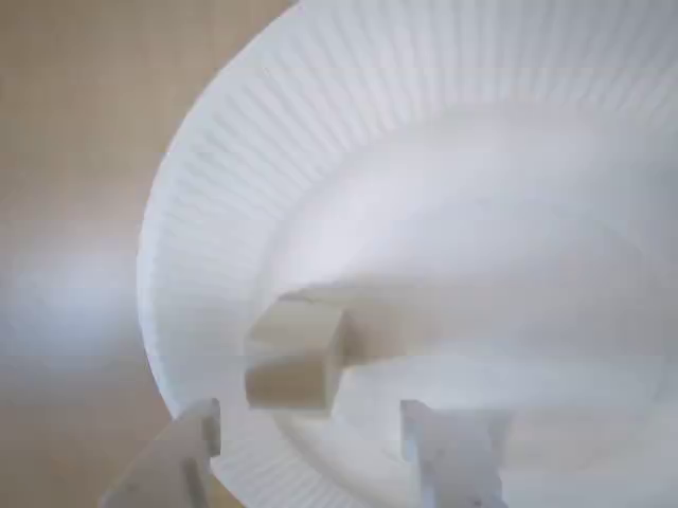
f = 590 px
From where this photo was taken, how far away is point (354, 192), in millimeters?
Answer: 126 millimeters
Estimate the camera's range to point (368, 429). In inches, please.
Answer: 5.9 inches
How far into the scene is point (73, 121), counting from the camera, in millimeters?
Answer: 145 millimeters
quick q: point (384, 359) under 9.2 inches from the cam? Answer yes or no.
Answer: yes
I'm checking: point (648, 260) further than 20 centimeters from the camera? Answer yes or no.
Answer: no
